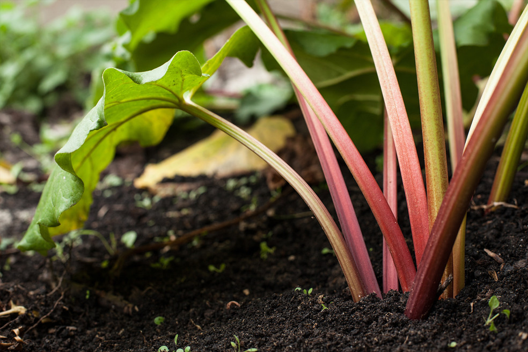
How far does the leaf stem at pixel (296, 185) extend at its longest, in mm? A rough figure will do.
243mm
Report the longest visible dimension of the green sprout at pixel (492, 307). Give it in mm. A rough figure will do.
28mm
Can you tell me whether the pink rhubarb stalk at pixel (391, 200) or the twig at pixel (189, 235) is closer to the camera?
the pink rhubarb stalk
the depth at the green sprout at pixel (492, 307), in mm? A rough figure will do.
457mm
